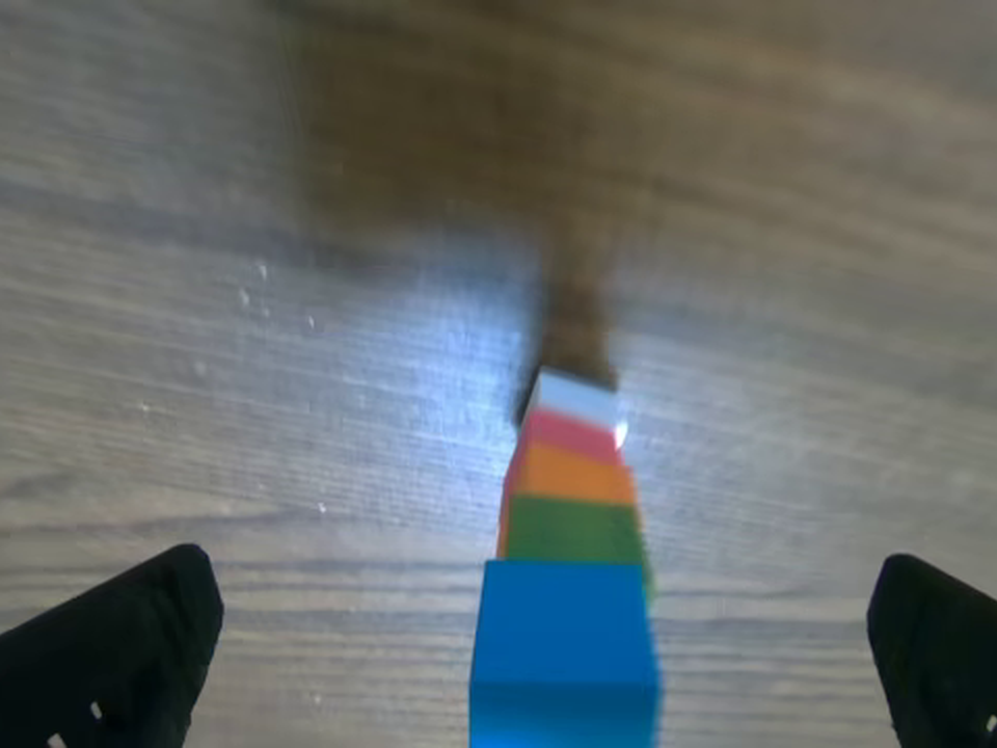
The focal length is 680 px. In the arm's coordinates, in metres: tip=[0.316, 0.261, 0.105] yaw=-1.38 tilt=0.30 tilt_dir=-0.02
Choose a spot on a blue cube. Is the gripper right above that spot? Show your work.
Blue cube: at (563, 686)
Spot straight below the gripper: (548, 363)
Error right in the image: about 0.002 m
Error up in the image: about -0.012 m
Image right, in the arm's axes = (cos(yaw), sin(yaw)) = (cos(-1.38), sin(-1.38)) = (0.190, -0.982)
Image up, in the arm's axes = (-sin(yaw), cos(yaw)) = (0.982, 0.190)
Move = error right * image right + error up * image up = 0.002 * (0.190, -0.982) + (-0.012) * (0.982, 0.190) = (-0.011, -0.004) m
Target = tip + move = (0.316, 0.261) + (-0.011, -0.004) = (0.305, 0.257) m
Distance to move = sqrt((-0.011)^2 + (-0.004)^2) = 0.012 m
Lined up (within 0.02 m)? 0.012 < 0.02, so yes
